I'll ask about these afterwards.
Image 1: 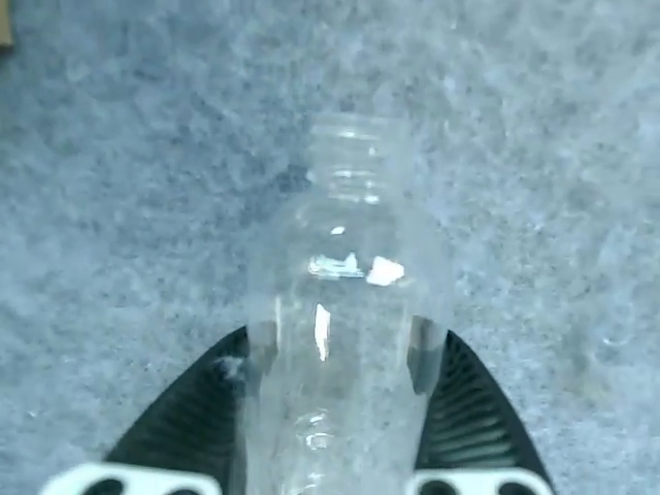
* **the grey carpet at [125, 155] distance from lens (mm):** 118
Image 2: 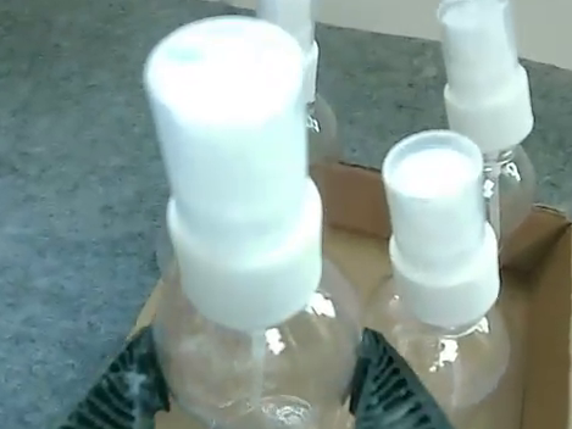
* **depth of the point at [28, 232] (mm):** 275
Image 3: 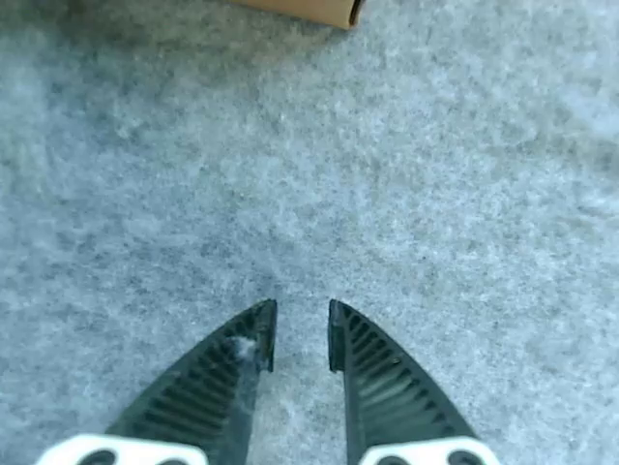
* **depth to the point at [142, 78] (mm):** 133
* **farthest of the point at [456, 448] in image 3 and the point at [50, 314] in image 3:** point at [50, 314] in image 3
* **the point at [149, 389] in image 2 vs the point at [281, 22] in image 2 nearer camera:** point at [149, 389] in image 2
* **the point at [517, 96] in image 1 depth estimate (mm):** 115
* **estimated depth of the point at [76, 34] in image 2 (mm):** 385
